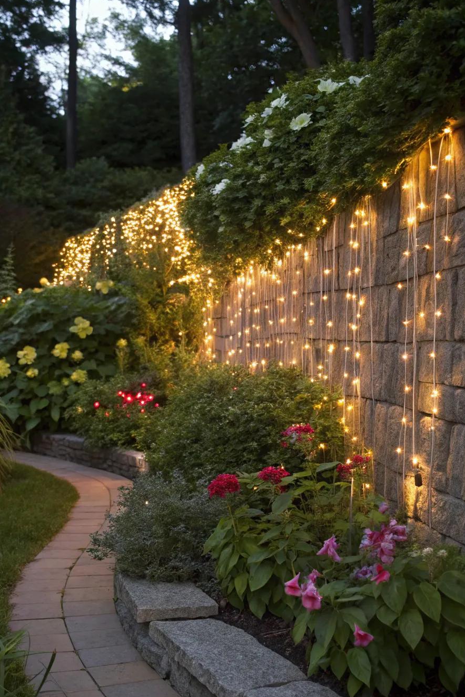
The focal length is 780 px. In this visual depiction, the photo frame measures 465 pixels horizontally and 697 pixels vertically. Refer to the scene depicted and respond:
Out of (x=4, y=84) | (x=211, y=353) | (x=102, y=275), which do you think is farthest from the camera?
(x=4, y=84)

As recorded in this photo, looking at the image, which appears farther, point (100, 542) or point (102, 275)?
point (102, 275)

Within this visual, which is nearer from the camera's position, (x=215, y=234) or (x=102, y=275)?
(x=215, y=234)

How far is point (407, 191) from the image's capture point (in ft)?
11.5

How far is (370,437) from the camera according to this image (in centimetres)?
392

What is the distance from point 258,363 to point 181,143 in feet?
43.7

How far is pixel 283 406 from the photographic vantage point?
4.38m

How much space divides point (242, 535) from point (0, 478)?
319 centimetres

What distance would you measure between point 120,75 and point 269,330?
22403 mm

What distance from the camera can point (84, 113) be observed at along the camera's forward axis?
24.9 meters

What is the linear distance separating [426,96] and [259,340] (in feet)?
10.6

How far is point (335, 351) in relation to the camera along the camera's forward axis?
14.5 ft

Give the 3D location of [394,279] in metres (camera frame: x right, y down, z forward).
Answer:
(0.75, -0.32, 3.63)

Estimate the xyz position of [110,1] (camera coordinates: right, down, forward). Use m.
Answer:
(-3.47, -9.89, 22.07)

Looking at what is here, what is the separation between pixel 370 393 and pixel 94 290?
613cm

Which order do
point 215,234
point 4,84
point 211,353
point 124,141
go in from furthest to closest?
point 124,141 → point 4,84 → point 211,353 → point 215,234

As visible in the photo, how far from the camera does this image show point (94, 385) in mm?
7466

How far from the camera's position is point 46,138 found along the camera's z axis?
75.6 ft

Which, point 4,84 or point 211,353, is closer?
point 211,353

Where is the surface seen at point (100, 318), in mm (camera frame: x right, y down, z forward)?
(-1412, -322, 8312)

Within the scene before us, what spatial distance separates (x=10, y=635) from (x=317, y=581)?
41.0 inches

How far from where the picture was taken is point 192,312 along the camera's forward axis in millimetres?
8282

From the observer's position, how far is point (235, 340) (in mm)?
6705
